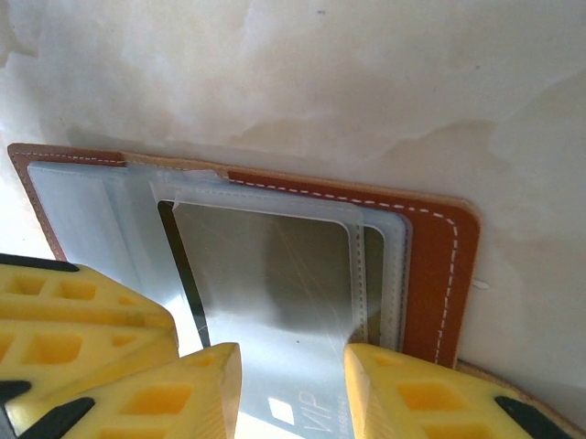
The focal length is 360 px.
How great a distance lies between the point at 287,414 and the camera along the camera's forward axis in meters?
0.120

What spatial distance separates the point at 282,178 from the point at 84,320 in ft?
0.212

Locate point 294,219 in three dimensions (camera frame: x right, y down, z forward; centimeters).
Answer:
(0.0, -0.1, 8.0)

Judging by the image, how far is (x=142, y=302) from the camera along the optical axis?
10.5 centimetres

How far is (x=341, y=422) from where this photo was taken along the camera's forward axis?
0.108 m

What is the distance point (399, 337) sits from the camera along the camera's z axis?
8.3 cm

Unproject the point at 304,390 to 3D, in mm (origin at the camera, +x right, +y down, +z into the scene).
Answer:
(3, 50, 108)

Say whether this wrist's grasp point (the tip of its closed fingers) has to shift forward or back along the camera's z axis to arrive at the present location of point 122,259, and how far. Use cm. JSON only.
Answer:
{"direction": "forward", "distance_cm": 3.1}

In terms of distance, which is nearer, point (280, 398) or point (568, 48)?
point (568, 48)

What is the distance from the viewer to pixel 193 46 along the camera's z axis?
0.082 metres

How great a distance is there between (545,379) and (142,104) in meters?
0.118

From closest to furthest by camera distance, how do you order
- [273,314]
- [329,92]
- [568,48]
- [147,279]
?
1. [568,48]
2. [329,92]
3. [273,314]
4. [147,279]

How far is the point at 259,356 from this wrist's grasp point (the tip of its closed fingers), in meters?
0.020

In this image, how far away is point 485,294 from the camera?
7.3 cm

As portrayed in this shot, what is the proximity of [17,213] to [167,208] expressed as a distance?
5.91 inches

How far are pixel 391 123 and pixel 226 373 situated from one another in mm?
60

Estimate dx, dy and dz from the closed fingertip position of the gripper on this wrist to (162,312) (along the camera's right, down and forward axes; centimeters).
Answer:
(-3.8, -1.0, 1.0)

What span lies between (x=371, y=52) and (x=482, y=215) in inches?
1.40

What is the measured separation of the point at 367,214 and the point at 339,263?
1.4cm

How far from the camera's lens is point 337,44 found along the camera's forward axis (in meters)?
0.065

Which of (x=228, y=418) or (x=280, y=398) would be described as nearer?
(x=228, y=418)

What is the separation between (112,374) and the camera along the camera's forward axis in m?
0.079

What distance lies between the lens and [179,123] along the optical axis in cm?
9.6

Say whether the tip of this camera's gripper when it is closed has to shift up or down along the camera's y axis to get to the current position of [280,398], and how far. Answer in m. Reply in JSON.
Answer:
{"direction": "down", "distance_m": 0.022}

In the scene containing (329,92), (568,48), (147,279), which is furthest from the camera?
(147,279)

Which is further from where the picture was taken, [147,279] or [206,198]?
[147,279]

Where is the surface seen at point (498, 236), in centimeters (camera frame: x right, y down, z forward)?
(3.8, 0.2, 6.6)
